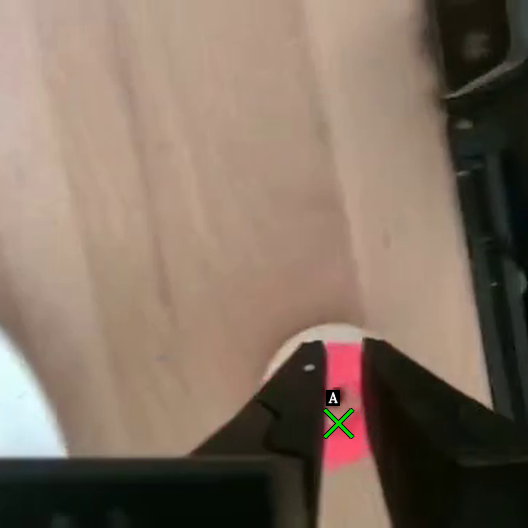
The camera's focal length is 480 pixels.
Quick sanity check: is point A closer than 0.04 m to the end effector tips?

No.

